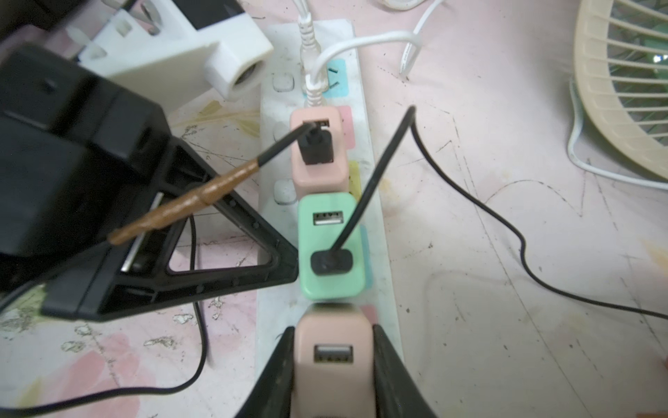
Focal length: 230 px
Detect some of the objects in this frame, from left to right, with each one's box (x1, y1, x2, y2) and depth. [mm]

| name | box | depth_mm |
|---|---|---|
| white power strip | [256, 20, 403, 376] | 129 |
| green usb charger | [298, 193, 365, 300] | 98 |
| white cable | [567, 78, 668, 190] | 191 |

